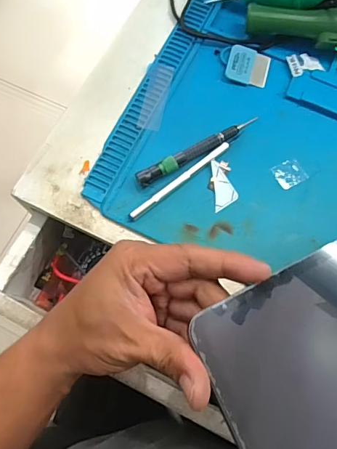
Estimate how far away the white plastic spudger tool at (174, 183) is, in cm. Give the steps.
Edge pixels: (129, 218), (229, 144)
Physical span across the view ≈ 11.4 cm
Apparent span = √((229 − 129)² + (218 − 144)²) = 124 px
Focal length ≈ 420 px
Distance = focal length × physical span ÷ apparent span = 420 × 11.4 ÷ 124 = 38.6 cm
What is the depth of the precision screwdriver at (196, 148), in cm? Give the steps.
Edge pixels: (137, 182), (257, 118)
Physical span across the view ≈ 12.7 cm
Apparent span = √((257 − 137)² + (182 − 118)²) = 136 px
Distance = focal length × physical span ÷ apparent span = 420 × 12.7 ÷ 136 = 39.2 cm
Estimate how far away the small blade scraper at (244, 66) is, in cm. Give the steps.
Edge pixels: (226, 61), (268, 71)
Physical span across the view ≈ 4.4 cm
Apparent span = √((268 − 226)² + (71 − 61)²) = 43 px
Distance = focal length × physical span ÷ apparent span = 420 × 4.4 ÷ 43 = 43.0 cm
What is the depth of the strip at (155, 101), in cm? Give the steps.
Edge pixels: (164, 64), (147, 130)
Physical span across the view ≈ 6.7 cm
Apparent span = √((164 − 147)² + (130 − 64)²) = 68 px
Distance = focal length × physical span ÷ apparent span = 420 × 6.7 ÷ 68 = 41.4 cm
